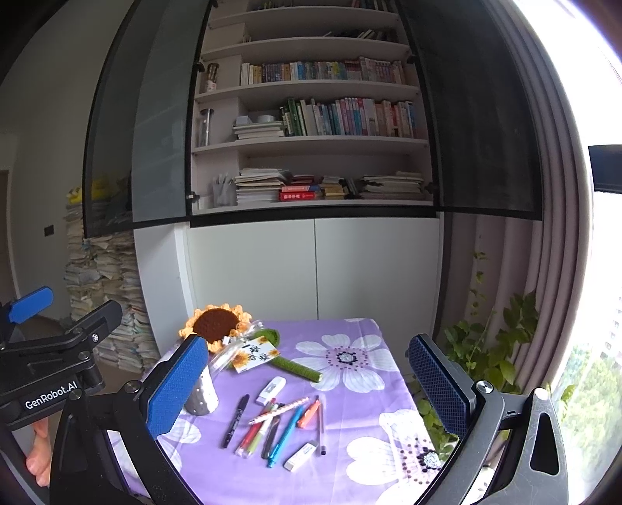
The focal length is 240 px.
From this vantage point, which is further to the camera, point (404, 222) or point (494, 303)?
point (404, 222)

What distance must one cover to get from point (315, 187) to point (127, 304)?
43.78 inches

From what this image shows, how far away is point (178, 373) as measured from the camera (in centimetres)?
7.9

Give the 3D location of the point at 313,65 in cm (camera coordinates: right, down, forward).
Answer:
(2.2, -96.8, 86.0)

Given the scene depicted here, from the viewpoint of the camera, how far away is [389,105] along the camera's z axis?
2.930 ft

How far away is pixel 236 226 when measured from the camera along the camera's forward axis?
0.87m

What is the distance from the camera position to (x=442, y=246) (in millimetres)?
889

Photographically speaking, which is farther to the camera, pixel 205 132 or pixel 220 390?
pixel 205 132

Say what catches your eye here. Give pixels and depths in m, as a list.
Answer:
- pens [275,423]: 0.339 m
- cup [202,394]: 0.342 m

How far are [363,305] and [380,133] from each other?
0.76 metres

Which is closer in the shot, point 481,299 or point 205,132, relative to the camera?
point 481,299

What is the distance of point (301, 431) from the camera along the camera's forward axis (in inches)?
12.76

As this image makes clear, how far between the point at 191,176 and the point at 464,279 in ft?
3.86

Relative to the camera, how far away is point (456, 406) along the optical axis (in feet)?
0.20

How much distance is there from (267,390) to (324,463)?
188 millimetres

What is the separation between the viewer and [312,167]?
1.13 m

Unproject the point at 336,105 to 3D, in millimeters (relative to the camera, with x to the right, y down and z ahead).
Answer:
(122, -716, 899)

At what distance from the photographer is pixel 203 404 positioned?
0.34m
